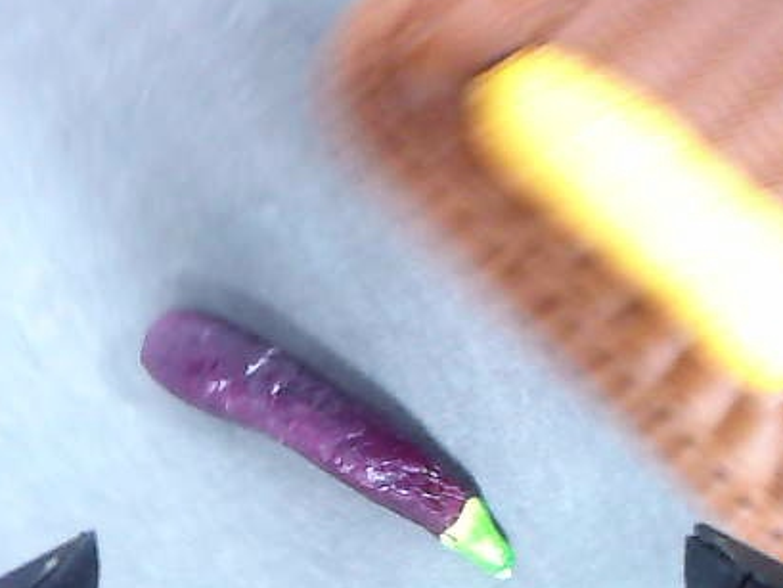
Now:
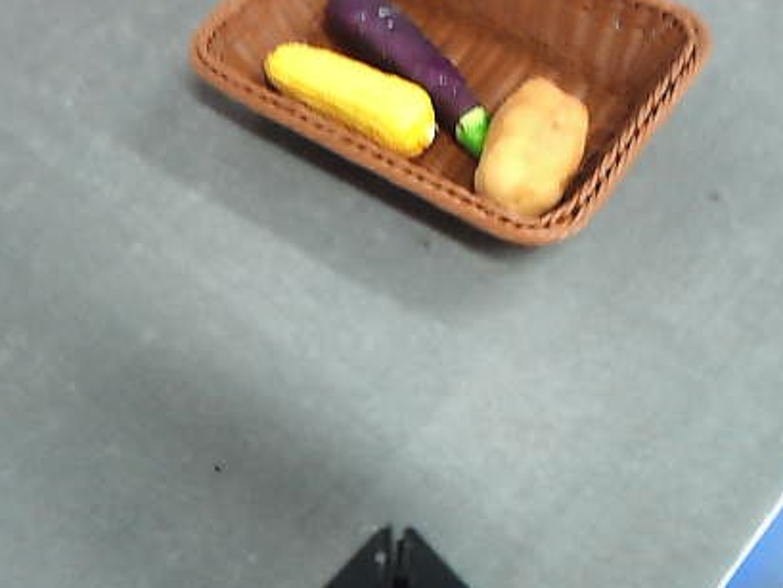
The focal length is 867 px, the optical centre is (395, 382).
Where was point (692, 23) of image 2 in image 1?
out of view
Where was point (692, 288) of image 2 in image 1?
out of view
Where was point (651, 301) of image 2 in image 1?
out of view
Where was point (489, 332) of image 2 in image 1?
hidden
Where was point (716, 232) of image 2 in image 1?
out of view
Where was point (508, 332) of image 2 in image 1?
hidden
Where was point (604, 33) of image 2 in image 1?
out of view
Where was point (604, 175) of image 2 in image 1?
out of view
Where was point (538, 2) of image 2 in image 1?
out of view
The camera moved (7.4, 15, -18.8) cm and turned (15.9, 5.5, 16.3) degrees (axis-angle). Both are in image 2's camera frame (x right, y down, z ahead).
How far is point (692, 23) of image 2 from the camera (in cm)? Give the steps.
Same point in image 1: out of view, so can't triangulate
Depth by eye ≈ 51.3 cm
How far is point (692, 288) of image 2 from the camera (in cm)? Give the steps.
Same point in image 1: out of view, so can't triangulate
Depth by eye ≈ 50.9 cm
